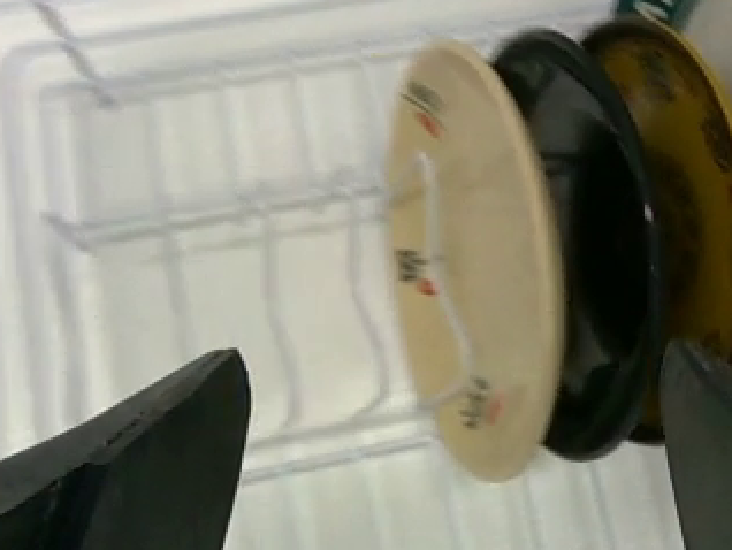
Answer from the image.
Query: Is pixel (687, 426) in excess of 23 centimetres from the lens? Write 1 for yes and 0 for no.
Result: 0
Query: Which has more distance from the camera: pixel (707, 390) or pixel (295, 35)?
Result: Pixel (295, 35).
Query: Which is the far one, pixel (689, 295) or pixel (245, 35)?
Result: Pixel (245, 35).
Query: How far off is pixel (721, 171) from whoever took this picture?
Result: 27.2 centimetres.
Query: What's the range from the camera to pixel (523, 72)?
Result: 30.4 centimetres.
